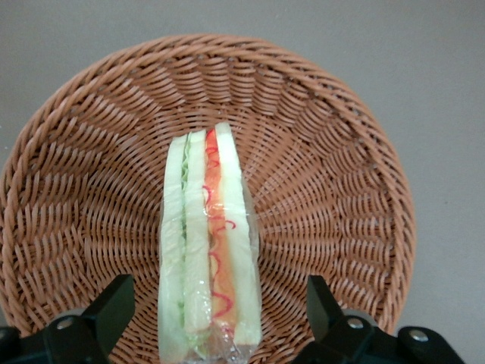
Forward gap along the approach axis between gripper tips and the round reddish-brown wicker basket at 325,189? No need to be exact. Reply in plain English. About 9 centimetres.
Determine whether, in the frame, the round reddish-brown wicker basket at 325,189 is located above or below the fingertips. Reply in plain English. The round reddish-brown wicker basket at 325,189 appears above the fingertips in the frame.
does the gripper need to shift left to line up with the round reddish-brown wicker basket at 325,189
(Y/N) N
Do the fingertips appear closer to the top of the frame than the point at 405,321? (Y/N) Y.
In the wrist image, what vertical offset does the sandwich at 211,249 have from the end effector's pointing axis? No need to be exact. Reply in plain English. It's 2 centimetres up.
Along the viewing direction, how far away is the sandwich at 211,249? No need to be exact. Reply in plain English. About 15 centimetres from the camera.
